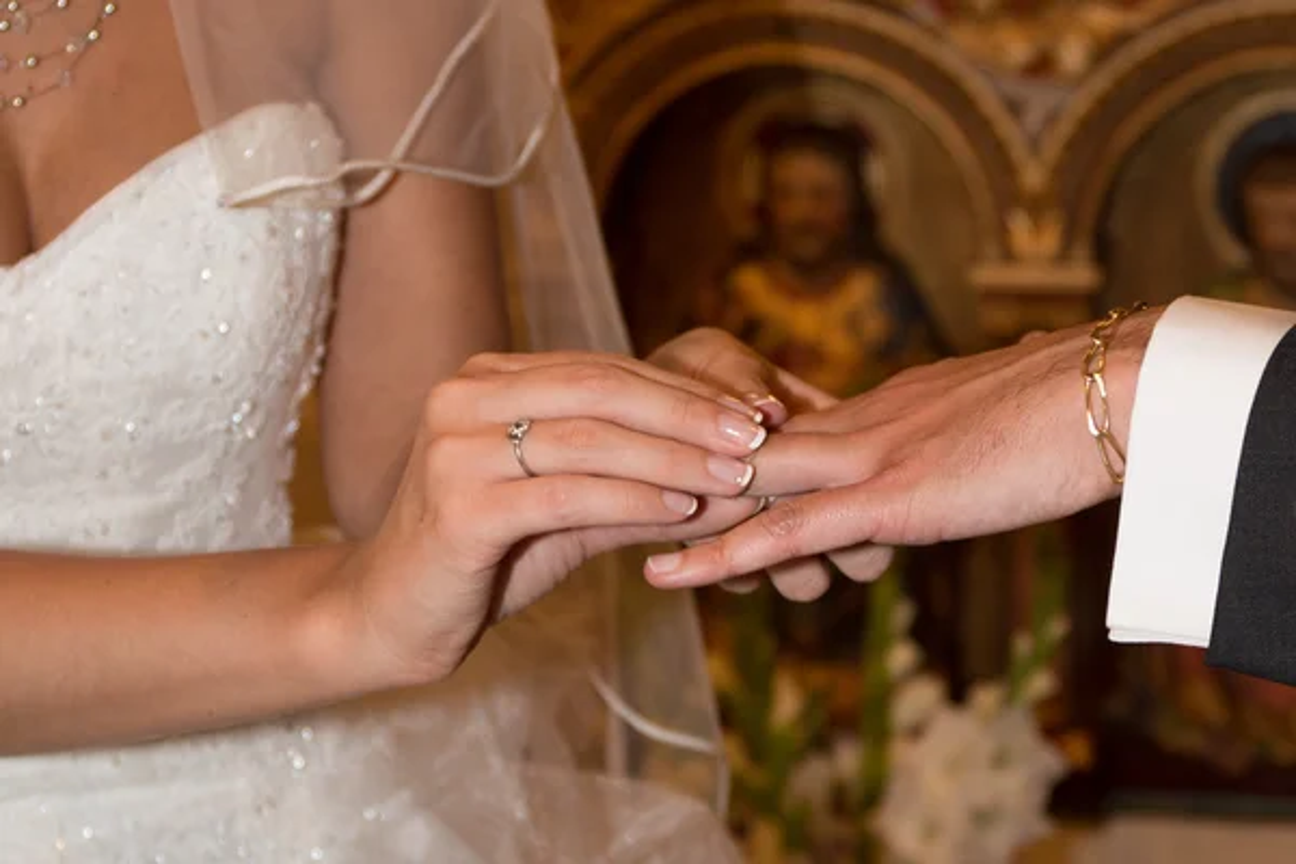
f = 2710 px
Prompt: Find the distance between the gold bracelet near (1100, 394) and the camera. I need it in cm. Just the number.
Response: 96.3

